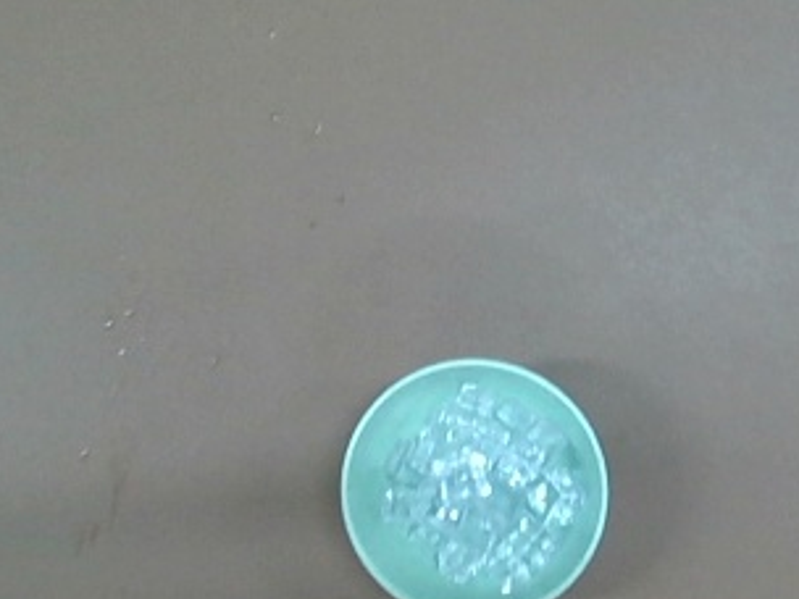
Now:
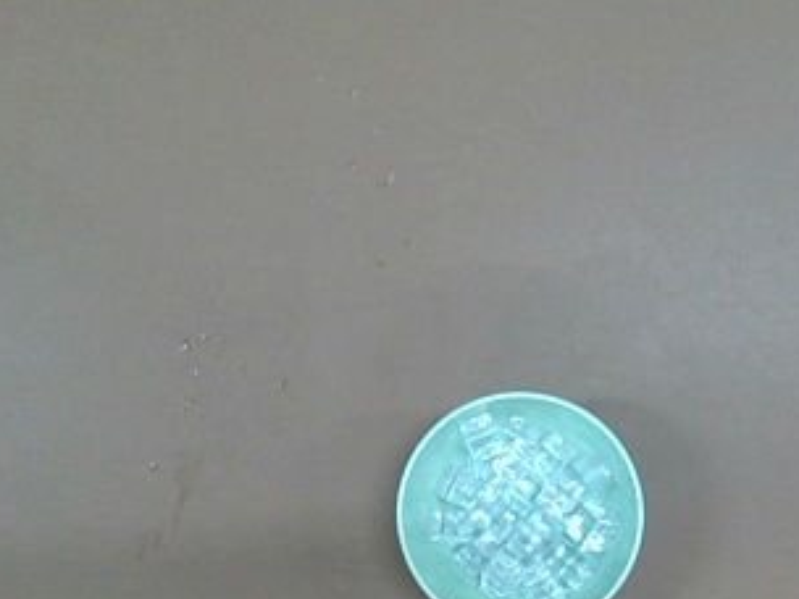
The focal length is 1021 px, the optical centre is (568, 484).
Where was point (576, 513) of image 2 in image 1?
[538, 485]
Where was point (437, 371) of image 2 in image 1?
[381, 338]
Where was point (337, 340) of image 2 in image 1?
[271, 309]
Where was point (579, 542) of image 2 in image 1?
[543, 515]
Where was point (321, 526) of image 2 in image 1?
[267, 511]
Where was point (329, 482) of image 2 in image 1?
[272, 463]
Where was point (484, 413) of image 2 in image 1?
[433, 383]
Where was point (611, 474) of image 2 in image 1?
[570, 442]
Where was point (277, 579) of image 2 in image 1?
[223, 569]
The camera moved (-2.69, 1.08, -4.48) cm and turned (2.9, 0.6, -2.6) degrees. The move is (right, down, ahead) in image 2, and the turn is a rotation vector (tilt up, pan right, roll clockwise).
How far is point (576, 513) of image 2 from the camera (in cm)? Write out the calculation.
In image 1: (538, 485)
Lens distortion: small
Without the rotation = (538, 485) rotated by (-2.9, -0.6, 2.6) degrees = (526, 535)
Parallax in x = 526 − 576 = -50 px
Pixels from centre = 526 − 568 = -42 px
Depth = (focal length × move right − pixels from centre × move ahead) / parallax = (1021 × (-2.69) − (-42) × (-4.48)) / (-50) = (-2746.49 − 188.16) / (-50) = -2934.65 / (-50) = 58.7 cm
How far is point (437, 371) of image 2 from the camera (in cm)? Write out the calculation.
In image 1: (381, 338)
Lens distortion: small
Without the rotation = (381, 338) rotated by (-2.9, -0.6, 2.6) degrees = (377, 382)
Parallax in x = 377 − 437 = -60 px
Pixels from centre = 377 − 568 = -191 px
Depth = (focal length × move right − pixels from centre × move ahead) / parallax = (1021 × (-2.69) − (-191) × (-4.48)) / (-60) = (-2746.49 − 855.68) / (-60) = -3602.17 / (-60) = 60.0 cm
